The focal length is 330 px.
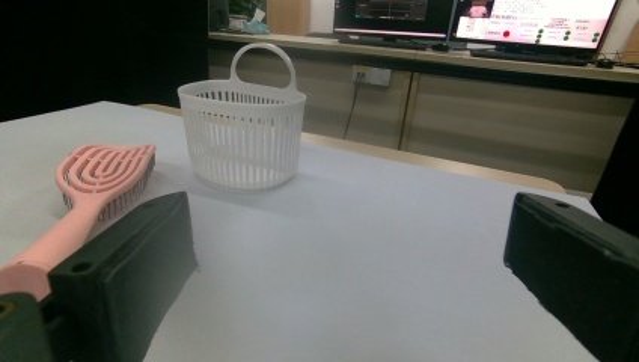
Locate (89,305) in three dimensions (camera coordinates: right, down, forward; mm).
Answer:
(-39, 21, 55)

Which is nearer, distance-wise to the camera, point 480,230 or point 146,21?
point 480,230

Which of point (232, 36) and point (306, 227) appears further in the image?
point (232, 36)

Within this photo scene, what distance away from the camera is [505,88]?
1.31 metres

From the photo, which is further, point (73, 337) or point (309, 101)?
point (309, 101)

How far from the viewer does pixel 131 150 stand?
0.34 metres

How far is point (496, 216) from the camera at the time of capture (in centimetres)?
33.3

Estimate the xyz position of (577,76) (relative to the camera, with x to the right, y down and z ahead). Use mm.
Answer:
(776, -314, 969)

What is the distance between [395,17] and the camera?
166.4cm

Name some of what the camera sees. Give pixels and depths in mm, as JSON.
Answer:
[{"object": "basket", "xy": [243, 131], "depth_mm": 316}, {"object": "hairbrush", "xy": [91, 187], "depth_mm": 279}]

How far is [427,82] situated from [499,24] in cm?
45.0

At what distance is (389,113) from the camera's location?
1.51 m

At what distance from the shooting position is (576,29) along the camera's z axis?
4.464ft

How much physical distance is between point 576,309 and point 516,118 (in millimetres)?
1515

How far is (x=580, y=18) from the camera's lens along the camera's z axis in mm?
1342

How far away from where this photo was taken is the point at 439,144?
1503mm

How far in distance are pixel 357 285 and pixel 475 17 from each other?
1670mm

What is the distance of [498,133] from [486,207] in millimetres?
1223
